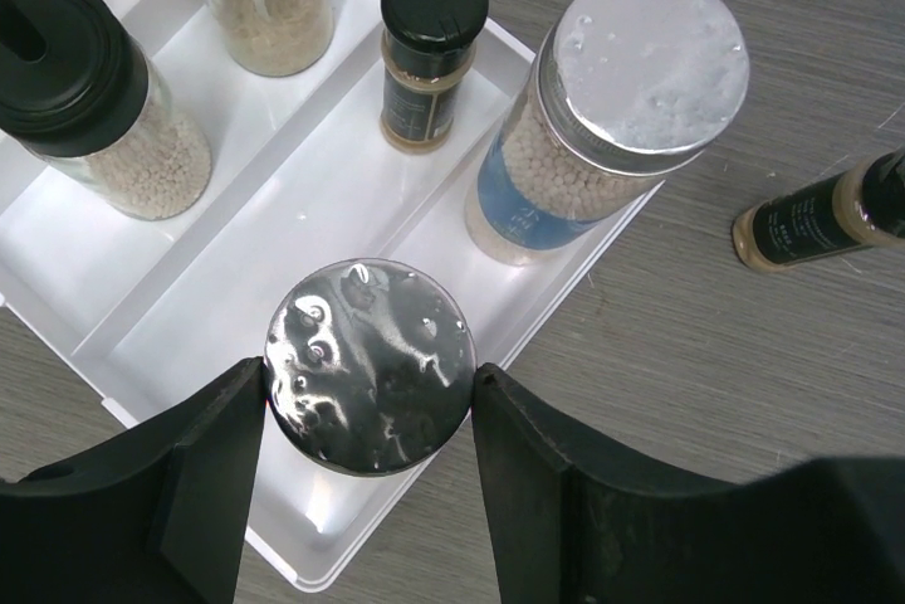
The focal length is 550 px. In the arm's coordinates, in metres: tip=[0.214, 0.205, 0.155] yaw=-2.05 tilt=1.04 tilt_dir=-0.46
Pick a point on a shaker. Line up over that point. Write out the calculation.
Shaker: pixel (370, 351)
Where the gripper would land: (365, 374)
Offset right in the image: about 0.001 m
Offset up in the image: about 0.005 m
Image right, in the arm's axes = (cos(yaw), sin(yaw)) = (cos(-2.05), sin(-2.05)) = (-0.461, -0.887)
Image up, in the arm's axes = (-sin(yaw), cos(yaw)) = (0.887, -0.461)
Move = offset right * image right + offset up * image up = 0.001 * (-0.461, -0.887) + 0.005 * (0.887, -0.461) = (0.004, -0.003) m
Goal = tip + move = (0.214, 0.205) + (0.004, -0.003) = (0.218, 0.202) m
Length of the move = sqrt(0.004^2 + (-0.003)^2) = 0.005 m
Lined up already (within 0.02 m)? 0.005 < 0.02, so yes
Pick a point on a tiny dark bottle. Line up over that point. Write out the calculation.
Tiny dark bottle: pixel (851, 213)
Where the gripper would land: (365, 374)
Offset right in the image: about 0.201 m
Offset up in the image: about 0.069 m
Image right, in the arm's axes = (cos(yaw), sin(yaw)) = (cos(-2.05), sin(-2.05)) = (-0.461, -0.887)
Image up, in the arm's axes = (-sin(yaw), cos(yaw)) = (0.887, -0.461)
Move = offset right * image right + offset up * image up = 0.201 * (-0.461, -0.887) + 0.069 * (0.887, -0.461) = (-0.031, -0.210) m
Goal = tip + move = (0.214, 0.205) + (-0.031, -0.210) = (0.183, -0.005) m
Length of the move = sqrt((-0.031)^2 + (-0.210)^2) = 0.212 m
Lined up already (within 0.02 m)? 0.212 >= 0.02, so no
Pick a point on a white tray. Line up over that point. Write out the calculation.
White tray: pixel (148, 298)
Where the gripper would land: (365, 374)
Offset right in the image: about -0.122 m
Offset up in the image: about 0.046 m
Image right, in the arm's axes = (cos(yaw), sin(yaw)) = (cos(-2.05), sin(-2.05)) = (-0.461, -0.887)
Image up, in the arm's axes = (-sin(yaw), cos(yaw)) = (0.887, -0.461)
Move = offset right * image right + offset up * image up = -0.122 * (-0.461, -0.887) + 0.046 * (0.887, -0.461) = (0.097, 0.087) m
Goal = tip + move = (0.214, 0.205) + (0.097, 0.087) = (0.311, 0.292) m
Length of the move = sqrt(0.097^2 + 0.087^2) = 0.130 m
Lined up already (within 0.02 m)? 0.130 >= 0.02, so no
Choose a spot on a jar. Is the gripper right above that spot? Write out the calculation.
Jar: pixel (74, 95)
Where the gripper would land: (365, 374)
Offset right in the image: about -0.108 m
Offset up in the image: about 0.101 m
Image right, in the arm's axes = (cos(yaw), sin(yaw)) = (cos(-2.05), sin(-2.05)) = (-0.461, -0.887)
Image up, in the arm's axes = (-sin(yaw), cos(yaw)) = (0.887, -0.461)
Move = offset right * image right + offset up * image up = -0.108 * (-0.461, -0.887) + 0.101 * (0.887, -0.461) = (0.139, 0.049) m
Goal = tip + move = (0.214, 0.205) + (0.139, 0.049) = (0.353, 0.254) m
Length of the move = sqrt(0.139^2 + 0.049^2) = 0.147 m
Lined up (within 0.02 m)? 0.147 >= 0.02, so no
